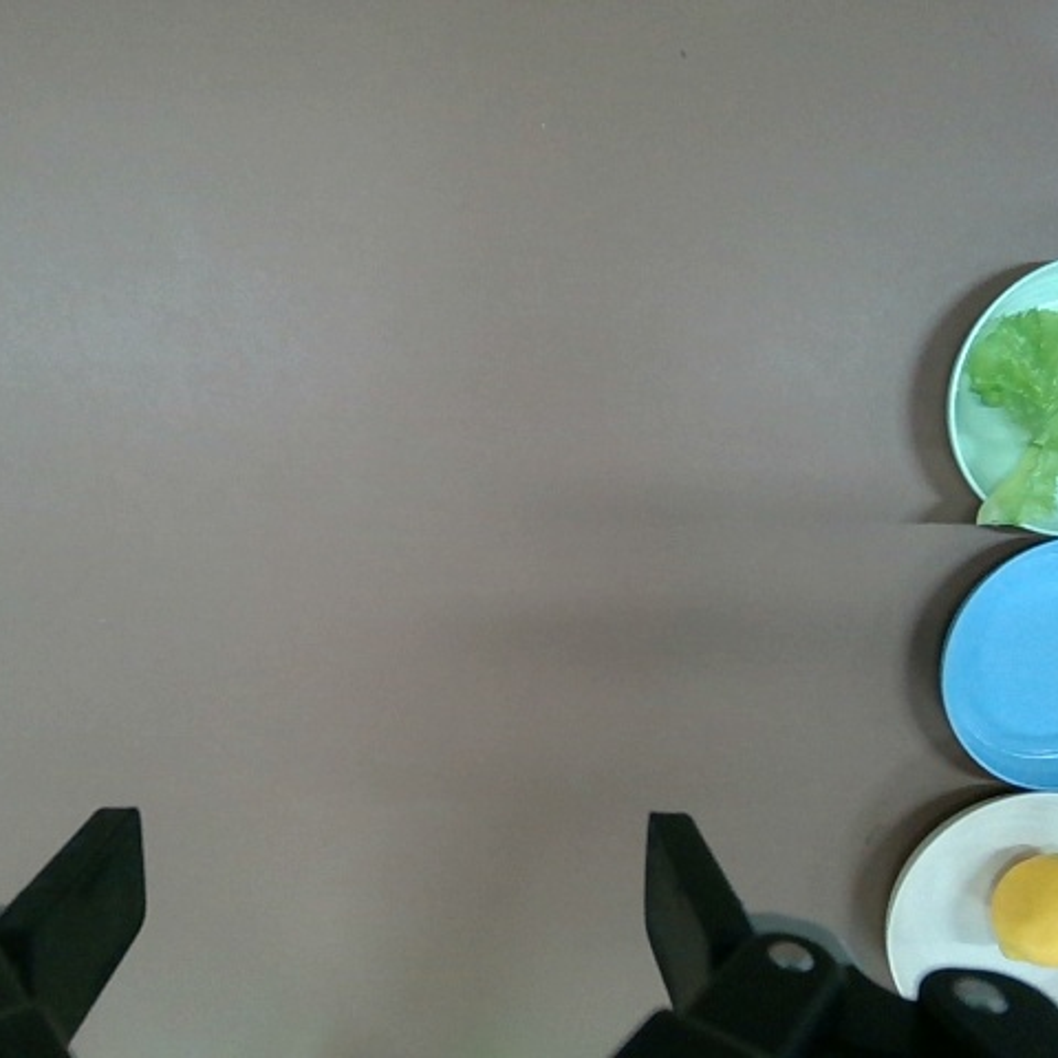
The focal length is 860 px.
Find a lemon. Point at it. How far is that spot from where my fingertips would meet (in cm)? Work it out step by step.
Where the fingertips would meet: pixel (394, 861), depth ≈ 16.4 cm
Lemon: pixel (1050, 907), depth ≈ 64.3 cm
Ahead = object depth - fingertip depth = 64.3 - 16.4 = 47.9 cm
Right of the fingertips ≈ 46.8 cm
Down from the fingertips ≈ 21.8 cm
Total distance = √(ahead² + right² + down²) = √(47.9² + 46.8² + 21.8²) = 70.4 cm
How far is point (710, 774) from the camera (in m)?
0.66
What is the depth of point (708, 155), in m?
0.59
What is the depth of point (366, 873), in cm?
66.9
